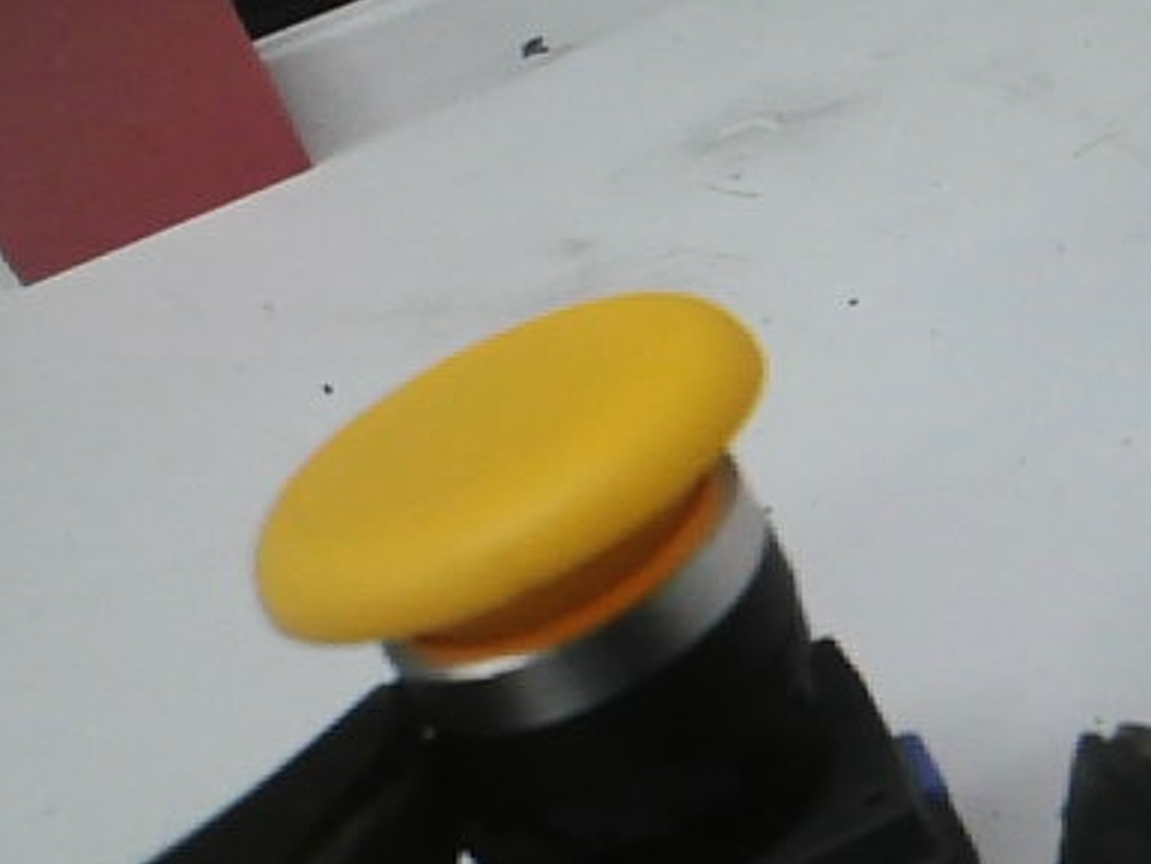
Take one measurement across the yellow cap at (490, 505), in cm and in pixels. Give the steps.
Actual size ≈ 3.9 cm
Endpoints: (283, 630), (756, 347)
Apparent size = √((756 - 283)² + (630 - 347)²) = 551 px
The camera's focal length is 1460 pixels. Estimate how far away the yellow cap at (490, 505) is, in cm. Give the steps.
Distance = focal length · actual size / apparent size = 1460 · 3.9 / 551 = 10.3 cm
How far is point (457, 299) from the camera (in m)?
0.251
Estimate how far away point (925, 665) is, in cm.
17.5
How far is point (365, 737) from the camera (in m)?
0.106
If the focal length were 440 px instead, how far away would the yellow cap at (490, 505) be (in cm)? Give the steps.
Distance = focal length · actual size / apparent size = 440 · 3.9 / 551 = 3.1 cm
